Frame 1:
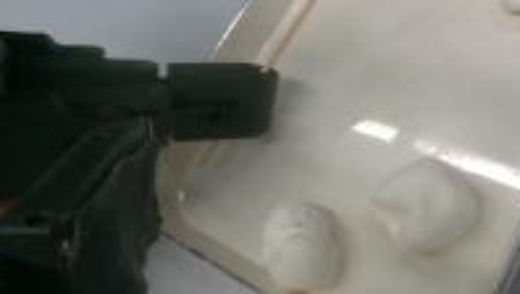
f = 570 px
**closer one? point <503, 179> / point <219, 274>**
point <503, 179>

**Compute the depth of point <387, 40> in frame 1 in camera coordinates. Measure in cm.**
23

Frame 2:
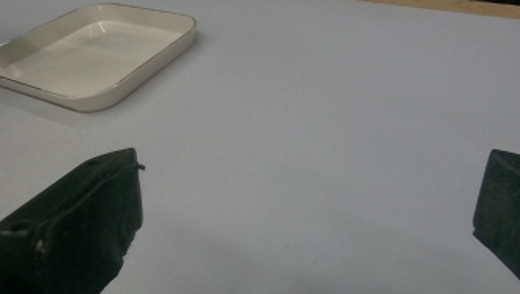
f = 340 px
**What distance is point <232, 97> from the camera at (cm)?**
26

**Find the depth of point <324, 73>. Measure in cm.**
28

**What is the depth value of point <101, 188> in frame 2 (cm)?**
7

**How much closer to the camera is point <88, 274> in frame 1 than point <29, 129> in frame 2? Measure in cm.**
18

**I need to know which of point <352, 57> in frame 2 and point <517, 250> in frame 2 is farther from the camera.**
point <352, 57> in frame 2

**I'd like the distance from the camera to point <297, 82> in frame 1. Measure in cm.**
24

